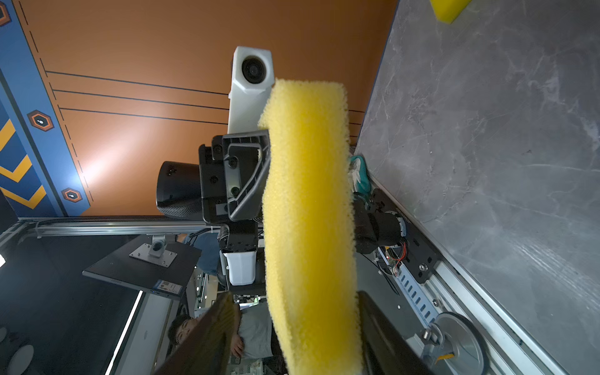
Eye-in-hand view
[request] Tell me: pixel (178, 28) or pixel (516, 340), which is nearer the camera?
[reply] Pixel (516, 340).
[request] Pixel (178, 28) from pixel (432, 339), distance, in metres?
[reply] About 0.696 m.
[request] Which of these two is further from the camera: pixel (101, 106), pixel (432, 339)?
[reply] Pixel (101, 106).
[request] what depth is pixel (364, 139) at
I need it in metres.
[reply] About 0.571 m.
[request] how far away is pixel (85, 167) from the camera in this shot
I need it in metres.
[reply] About 0.562 m.
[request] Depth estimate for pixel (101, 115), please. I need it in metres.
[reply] About 0.511 m.
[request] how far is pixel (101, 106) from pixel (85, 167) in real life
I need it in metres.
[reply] About 0.177 m.
